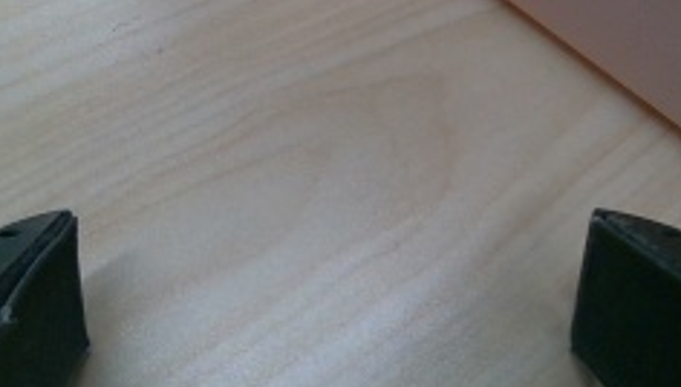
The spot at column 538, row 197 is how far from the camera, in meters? It's 0.120 meters away.
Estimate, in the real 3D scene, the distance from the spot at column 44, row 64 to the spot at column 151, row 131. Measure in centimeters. Looks like 2.9 centimeters.
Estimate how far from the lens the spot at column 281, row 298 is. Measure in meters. It's 0.104 meters away.
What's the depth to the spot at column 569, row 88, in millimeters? Roughly 134 millimeters.
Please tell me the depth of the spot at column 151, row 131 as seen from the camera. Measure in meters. That's 0.118 meters.
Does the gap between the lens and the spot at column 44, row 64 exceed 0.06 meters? Yep.
